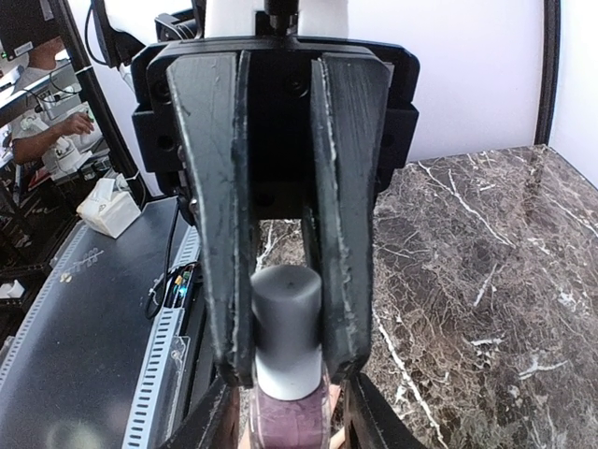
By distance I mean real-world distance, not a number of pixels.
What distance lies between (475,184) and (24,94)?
41.11 inches

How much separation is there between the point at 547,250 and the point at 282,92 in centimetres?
48.9

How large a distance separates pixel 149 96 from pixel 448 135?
711 millimetres

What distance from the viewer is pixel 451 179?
55.8 cm

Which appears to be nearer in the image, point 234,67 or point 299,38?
point 234,67

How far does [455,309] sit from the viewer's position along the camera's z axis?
1.171 ft

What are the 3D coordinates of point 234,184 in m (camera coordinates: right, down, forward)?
(-0.011, -0.008, 0.060)

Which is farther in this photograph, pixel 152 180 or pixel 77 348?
pixel 152 180

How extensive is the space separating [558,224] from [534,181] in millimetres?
130

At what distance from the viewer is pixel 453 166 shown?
590 mm

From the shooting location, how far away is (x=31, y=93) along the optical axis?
582mm

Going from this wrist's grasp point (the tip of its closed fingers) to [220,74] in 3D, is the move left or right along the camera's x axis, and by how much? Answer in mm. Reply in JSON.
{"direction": "left", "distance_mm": 18}

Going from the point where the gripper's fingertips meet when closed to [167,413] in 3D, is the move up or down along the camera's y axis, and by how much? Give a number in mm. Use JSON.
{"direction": "down", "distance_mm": 176}

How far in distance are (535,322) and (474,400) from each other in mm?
134

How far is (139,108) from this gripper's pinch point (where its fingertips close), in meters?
0.106

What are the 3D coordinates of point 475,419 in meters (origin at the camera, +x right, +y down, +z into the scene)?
(0.189, 0.198, 0.248)

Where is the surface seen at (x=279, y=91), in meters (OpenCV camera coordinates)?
(-0.003, -0.040, 0.091)

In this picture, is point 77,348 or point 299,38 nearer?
point 299,38

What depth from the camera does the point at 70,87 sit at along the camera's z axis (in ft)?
2.182

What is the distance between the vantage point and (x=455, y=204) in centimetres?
50.3

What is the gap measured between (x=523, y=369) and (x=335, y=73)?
0.374 metres

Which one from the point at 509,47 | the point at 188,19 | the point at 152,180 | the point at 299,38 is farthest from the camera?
the point at 152,180

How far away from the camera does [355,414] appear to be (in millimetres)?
75

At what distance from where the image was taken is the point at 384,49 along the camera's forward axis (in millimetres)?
97

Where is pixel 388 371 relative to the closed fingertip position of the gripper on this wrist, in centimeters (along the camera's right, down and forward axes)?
(10.9, 11.0, 22.6)

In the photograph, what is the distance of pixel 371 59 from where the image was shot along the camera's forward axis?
0.079 m

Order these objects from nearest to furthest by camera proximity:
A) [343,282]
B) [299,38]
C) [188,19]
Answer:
[343,282] < [299,38] < [188,19]
